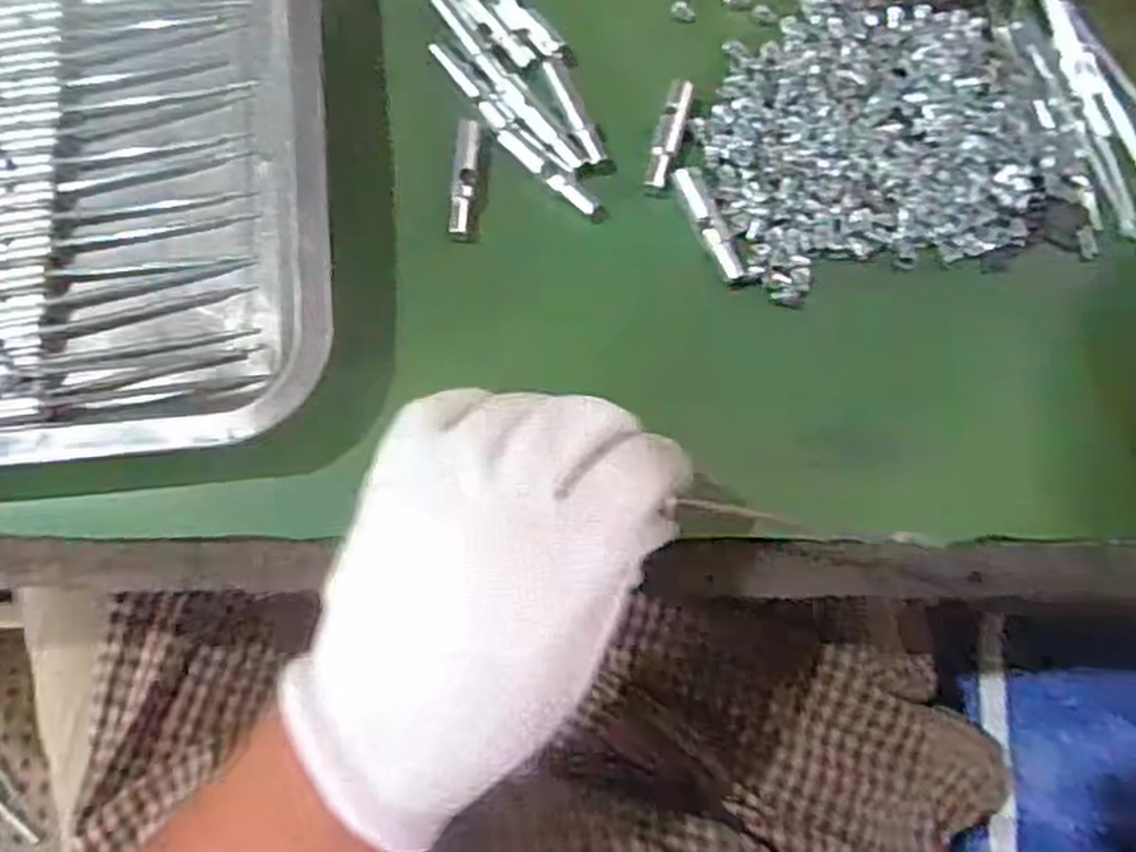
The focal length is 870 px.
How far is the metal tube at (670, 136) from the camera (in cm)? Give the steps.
Edges: (685, 80), (656, 193)
Actual size ≈ 4.9 cm
Apparent size = √((685 - 656)² + (193 - 80)²) = 117 px
Depth = focal length × actual size / apparent size = 870 × 4.9 / 117 = 36.4 cm
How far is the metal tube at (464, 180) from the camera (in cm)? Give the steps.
Edges: (471, 118), (459, 242)
Actual size ≈ 5.1 cm
Apparent size = √((471 - 459)² + (242 - 118)²) = 125 px
Depth = focal length × actual size / apparent size = 870 × 5.1 / 125 = 35.5 cm
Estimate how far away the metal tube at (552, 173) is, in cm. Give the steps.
Edges: (495, 134), (603, 216)
Actual size ≈ 5.6 cm
Apparent size = √((603 - 495)² + (216 - 134)²) = 136 px
Depth = focal length × actual size / apparent size = 870 × 5.6 / 136 = 35.8 cm
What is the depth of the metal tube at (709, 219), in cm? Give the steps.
Edges: (679, 167), (740, 286)
Actual size ≈ 5.4 cm
Apparent size = √((740 - 679)² + (286 - 167)²) = 134 px
Depth = focal length × actual size / apparent size = 870 × 5.4 / 134 = 35.1 cm
